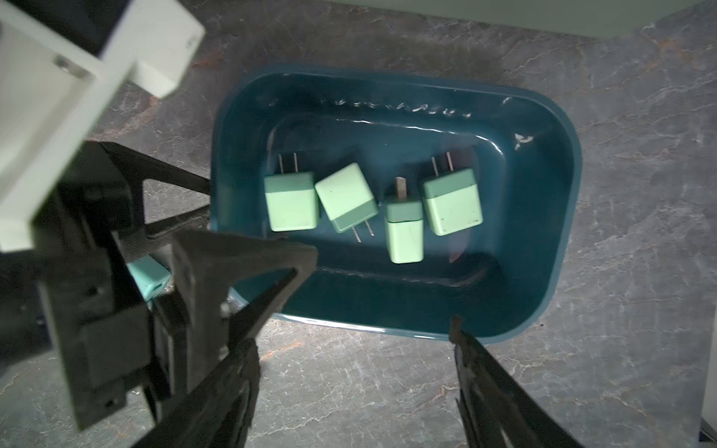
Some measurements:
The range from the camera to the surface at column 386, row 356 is 0.26 m.
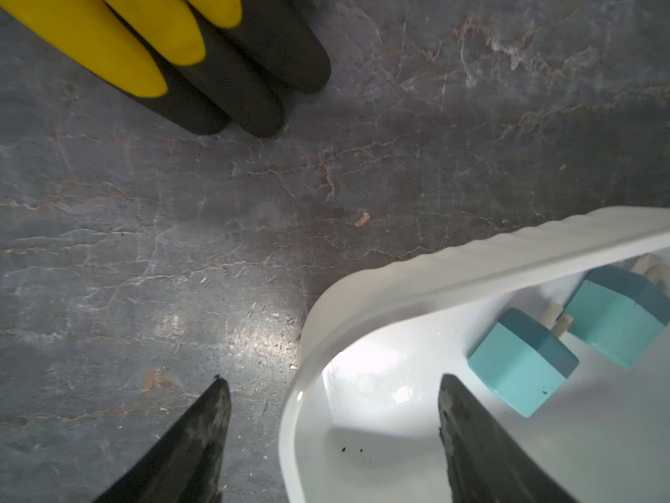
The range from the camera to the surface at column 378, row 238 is 0.15 m.
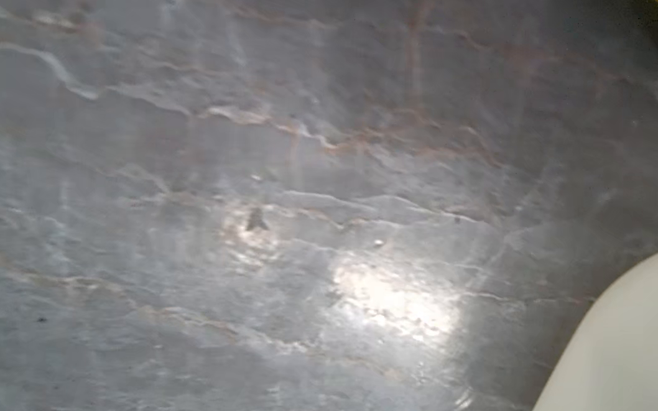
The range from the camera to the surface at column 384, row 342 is 0.12 m.
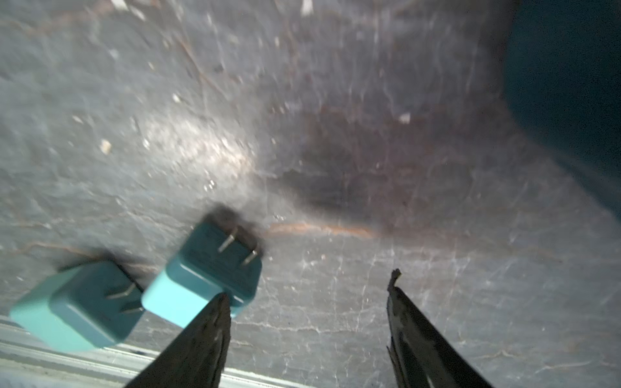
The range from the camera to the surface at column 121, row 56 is 0.08 m.
